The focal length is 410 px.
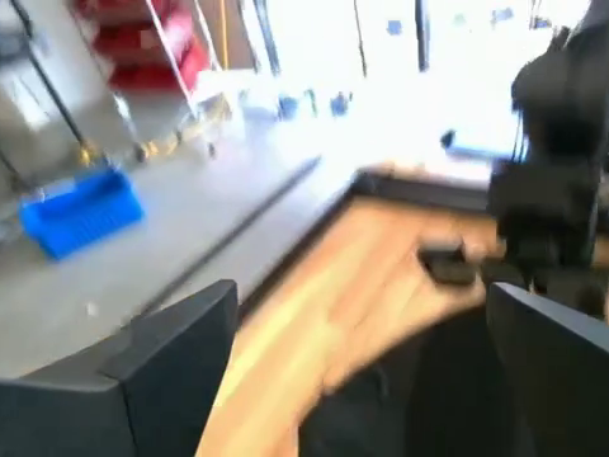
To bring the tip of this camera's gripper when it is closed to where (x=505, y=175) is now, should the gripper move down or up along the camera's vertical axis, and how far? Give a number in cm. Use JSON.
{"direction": "up", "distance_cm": 5.6}

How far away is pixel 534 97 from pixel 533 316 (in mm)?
228

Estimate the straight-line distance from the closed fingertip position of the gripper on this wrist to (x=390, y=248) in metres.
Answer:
0.541

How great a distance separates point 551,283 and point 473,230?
36.9 centimetres

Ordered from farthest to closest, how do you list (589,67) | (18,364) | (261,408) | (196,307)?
(18,364) > (261,408) > (589,67) > (196,307)

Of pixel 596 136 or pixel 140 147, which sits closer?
pixel 596 136

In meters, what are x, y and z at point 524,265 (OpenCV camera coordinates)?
(0.157, 0.027, 0.283)

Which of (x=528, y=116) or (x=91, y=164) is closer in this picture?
(x=528, y=116)

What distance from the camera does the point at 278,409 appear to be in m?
0.461

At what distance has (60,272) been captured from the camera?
2.152 metres

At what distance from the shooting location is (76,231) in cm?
222.1

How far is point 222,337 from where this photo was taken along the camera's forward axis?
0.094 meters

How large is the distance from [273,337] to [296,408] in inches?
4.37

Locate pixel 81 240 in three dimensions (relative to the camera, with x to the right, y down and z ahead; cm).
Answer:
(-118.5, 6.5, 224.7)

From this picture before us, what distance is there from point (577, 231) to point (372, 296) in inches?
12.71

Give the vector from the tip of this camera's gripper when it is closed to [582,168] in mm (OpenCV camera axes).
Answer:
(155, -57, 133)

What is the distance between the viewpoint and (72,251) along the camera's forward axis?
224.0 centimetres

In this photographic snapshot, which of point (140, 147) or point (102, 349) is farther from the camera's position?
point (140, 147)

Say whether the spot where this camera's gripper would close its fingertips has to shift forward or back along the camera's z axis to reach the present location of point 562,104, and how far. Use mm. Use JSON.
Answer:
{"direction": "forward", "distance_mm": 139}

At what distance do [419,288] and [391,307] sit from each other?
0.050m

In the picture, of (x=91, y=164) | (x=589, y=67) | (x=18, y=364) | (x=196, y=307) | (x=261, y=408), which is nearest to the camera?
(x=196, y=307)

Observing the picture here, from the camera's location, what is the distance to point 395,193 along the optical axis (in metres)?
0.743

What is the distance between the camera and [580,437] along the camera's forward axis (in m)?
0.069

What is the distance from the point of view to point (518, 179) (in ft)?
0.869

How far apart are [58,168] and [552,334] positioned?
11.665ft

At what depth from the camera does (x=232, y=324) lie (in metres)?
0.101

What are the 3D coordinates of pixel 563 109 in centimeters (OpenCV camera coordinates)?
(16.3, -7.4, 24.8)
